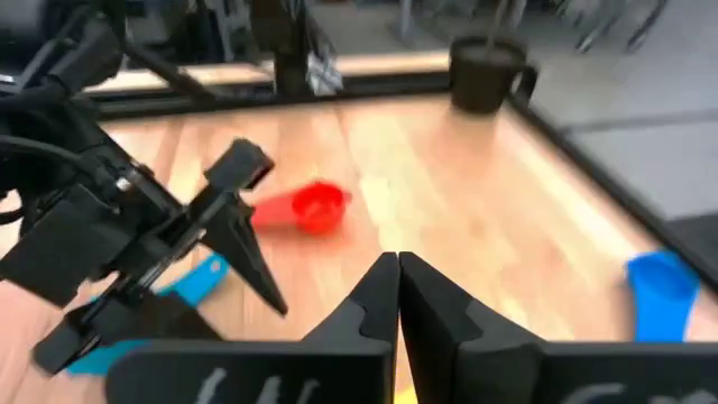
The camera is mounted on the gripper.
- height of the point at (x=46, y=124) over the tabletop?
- It's 185 millimeters up.
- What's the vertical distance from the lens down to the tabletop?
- It's 290 millimeters up.
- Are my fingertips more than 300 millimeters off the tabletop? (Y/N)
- N
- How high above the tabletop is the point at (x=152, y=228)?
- Its height is 134 millimeters.
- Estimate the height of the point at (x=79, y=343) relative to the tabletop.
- Its height is 91 millimeters.
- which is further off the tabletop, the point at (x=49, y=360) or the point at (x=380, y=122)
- It's the point at (x=49, y=360).
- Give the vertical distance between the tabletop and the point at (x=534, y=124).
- Its height is 0 millimeters.
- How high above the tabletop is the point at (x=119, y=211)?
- It's 158 millimeters up.
